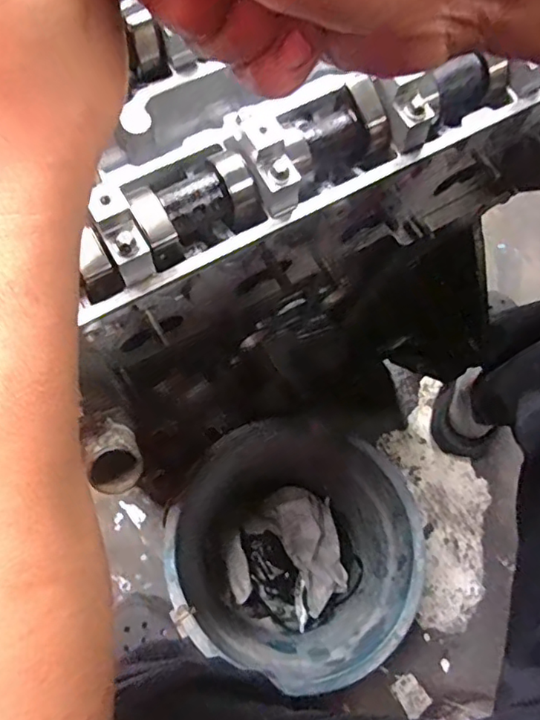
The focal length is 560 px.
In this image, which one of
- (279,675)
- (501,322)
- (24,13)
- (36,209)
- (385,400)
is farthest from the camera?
(385,400)

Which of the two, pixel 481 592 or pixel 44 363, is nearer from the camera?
pixel 44 363

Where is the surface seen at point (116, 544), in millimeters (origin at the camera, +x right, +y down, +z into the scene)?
(-217, 261, 768)

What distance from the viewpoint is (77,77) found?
16.8 centimetres

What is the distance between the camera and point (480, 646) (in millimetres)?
753

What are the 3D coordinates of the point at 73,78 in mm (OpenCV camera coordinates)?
(-58, -82, 167)

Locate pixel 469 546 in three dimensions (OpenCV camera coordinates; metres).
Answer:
(0.291, 0.272, 0.808)

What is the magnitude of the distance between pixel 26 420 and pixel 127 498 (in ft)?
2.171

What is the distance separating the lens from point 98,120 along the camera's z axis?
0.593ft

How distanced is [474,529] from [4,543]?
0.779 m

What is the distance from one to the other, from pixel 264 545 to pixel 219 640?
18.9 cm

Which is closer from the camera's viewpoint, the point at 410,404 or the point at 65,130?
the point at 65,130

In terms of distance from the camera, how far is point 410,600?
1.812ft

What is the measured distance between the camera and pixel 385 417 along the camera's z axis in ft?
2.820

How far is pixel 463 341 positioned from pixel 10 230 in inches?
23.09

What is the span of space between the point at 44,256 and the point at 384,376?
0.758 metres

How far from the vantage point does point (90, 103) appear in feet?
0.577

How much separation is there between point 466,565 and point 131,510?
19.29 inches

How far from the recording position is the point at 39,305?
0.571 feet

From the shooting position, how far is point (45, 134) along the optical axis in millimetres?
166

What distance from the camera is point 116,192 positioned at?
286 mm

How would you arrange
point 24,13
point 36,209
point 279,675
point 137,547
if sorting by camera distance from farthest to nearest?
point 137,547
point 279,675
point 36,209
point 24,13

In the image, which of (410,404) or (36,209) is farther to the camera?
(410,404)
